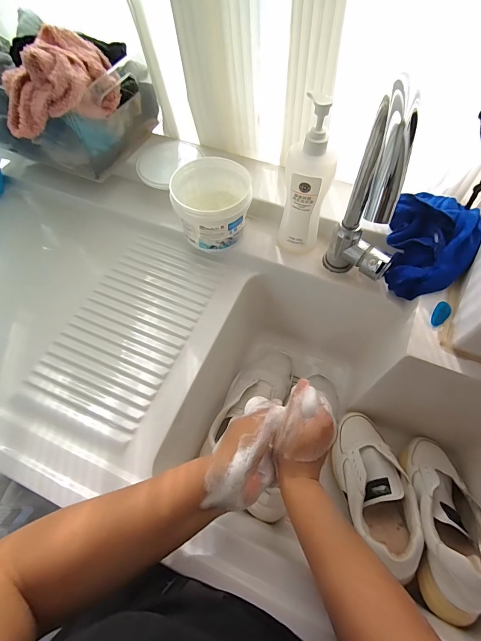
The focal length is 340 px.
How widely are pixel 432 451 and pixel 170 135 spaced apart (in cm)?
72.8

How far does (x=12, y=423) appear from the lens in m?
0.44

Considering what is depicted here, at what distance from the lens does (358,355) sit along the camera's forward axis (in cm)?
64.9

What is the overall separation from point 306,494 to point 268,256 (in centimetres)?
36.2

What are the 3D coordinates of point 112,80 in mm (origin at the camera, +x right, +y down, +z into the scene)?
(-209, -393, 560)

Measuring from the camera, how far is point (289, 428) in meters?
0.37

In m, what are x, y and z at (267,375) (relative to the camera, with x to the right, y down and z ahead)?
(0.048, 0.097, 0.603)

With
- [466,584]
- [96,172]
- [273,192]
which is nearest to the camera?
[466,584]

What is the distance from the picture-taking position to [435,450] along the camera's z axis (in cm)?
53.2

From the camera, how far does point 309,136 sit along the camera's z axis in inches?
16.61

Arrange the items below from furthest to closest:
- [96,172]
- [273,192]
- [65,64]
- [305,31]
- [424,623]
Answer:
[273,192], [96,172], [65,64], [305,31], [424,623]

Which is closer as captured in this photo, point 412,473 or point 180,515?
point 180,515

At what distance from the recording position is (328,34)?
0.42 m

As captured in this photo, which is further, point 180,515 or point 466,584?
point 466,584

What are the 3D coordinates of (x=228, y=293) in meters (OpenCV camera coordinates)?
(-0.020, -0.045, 0.560)

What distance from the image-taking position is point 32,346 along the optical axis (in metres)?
0.52

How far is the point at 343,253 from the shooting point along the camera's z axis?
0.52m

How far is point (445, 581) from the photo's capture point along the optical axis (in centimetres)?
39.4

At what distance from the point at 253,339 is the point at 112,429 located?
1.047ft

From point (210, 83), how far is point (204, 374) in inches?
18.42

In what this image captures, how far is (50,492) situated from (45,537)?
0.464 ft

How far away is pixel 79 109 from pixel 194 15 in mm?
219
